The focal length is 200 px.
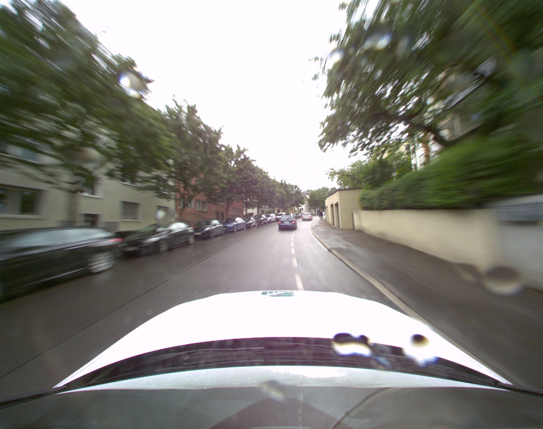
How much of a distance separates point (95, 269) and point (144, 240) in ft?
9.03

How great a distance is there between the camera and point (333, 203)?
19666 millimetres

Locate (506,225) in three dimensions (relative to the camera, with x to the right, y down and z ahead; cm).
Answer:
(439, 22, 385)

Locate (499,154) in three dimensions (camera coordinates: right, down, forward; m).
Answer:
(4.25, -1.11, 3.85)

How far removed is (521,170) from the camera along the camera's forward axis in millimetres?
4127

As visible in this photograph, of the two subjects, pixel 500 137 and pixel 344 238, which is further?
pixel 344 238

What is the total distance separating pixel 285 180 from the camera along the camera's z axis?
56.6 metres

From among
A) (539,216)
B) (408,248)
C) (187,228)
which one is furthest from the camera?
(187,228)

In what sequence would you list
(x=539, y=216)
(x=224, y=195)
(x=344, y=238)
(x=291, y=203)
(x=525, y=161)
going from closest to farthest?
(x=539, y=216)
(x=525, y=161)
(x=344, y=238)
(x=224, y=195)
(x=291, y=203)

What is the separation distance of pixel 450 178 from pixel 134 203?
63.9 ft

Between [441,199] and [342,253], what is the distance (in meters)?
3.33

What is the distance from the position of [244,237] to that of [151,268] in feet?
26.5

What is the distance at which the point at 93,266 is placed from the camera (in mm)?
6016

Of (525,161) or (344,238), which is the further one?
(344,238)

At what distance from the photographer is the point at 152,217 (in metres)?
18.1

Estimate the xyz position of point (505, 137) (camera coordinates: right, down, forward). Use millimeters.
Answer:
(4793, -1552, 4234)

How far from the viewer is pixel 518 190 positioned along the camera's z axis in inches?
154

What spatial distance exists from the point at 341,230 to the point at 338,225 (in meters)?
3.72

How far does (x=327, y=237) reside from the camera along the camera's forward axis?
12.1 metres

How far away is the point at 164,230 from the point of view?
10099 mm

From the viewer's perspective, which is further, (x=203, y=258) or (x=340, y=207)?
(x=340, y=207)

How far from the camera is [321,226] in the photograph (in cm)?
2105

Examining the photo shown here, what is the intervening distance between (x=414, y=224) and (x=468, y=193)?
253cm
